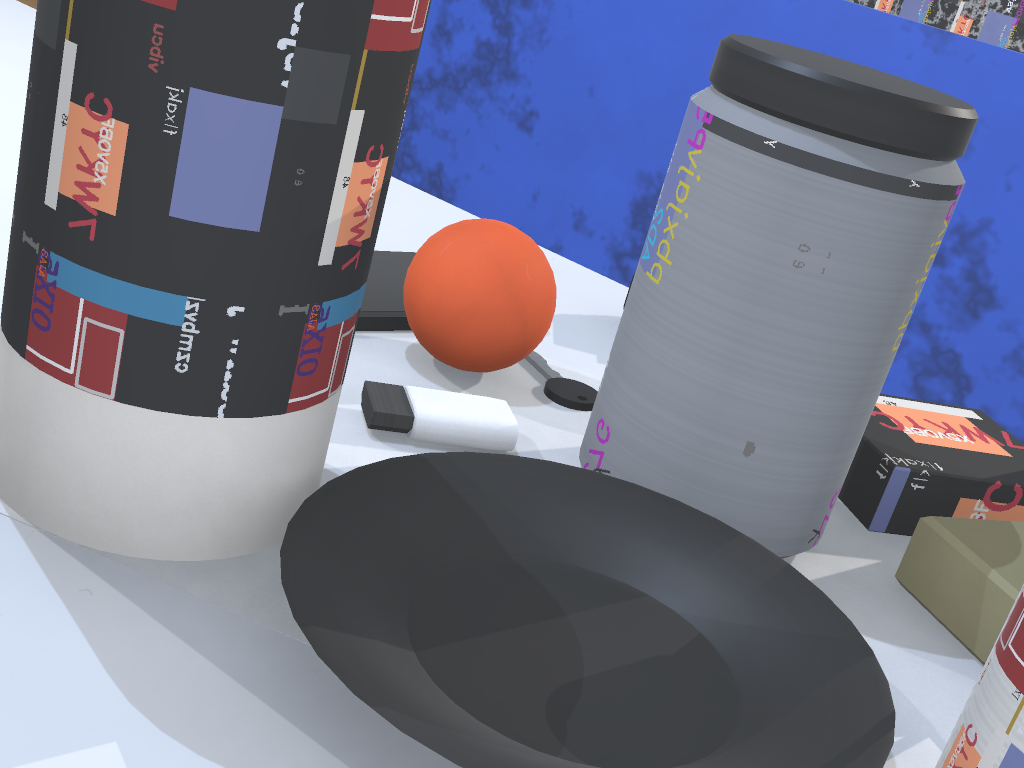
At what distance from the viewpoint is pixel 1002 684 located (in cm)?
23.5

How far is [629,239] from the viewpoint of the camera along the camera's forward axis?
3.260 feet

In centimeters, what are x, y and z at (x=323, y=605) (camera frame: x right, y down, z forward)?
(-4.2, 4.9, 28.0)

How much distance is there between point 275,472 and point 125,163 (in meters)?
0.086

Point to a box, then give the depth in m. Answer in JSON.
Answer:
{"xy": [933, 467], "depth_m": 0.434}

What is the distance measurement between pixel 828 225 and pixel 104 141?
0.613 ft

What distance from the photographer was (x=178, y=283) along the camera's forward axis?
0.916 feet

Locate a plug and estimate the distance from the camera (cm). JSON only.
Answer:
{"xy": [440, 416], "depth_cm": 40.3}

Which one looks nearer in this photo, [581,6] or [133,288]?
[133,288]

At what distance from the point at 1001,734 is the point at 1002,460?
0.246 meters

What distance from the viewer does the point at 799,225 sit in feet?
1.119

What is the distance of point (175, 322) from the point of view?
0.283 metres

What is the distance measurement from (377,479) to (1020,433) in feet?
2.054

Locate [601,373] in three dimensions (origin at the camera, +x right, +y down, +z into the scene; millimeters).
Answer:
(36, -4, 509)

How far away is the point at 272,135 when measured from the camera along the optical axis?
0.889 feet

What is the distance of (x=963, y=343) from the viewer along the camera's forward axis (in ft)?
2.796

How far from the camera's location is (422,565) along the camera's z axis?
12.84 inches

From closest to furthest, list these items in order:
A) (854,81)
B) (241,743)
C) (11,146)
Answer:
(241,743) → (854,81) → (11,146)

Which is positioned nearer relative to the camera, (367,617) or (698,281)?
(367,617)
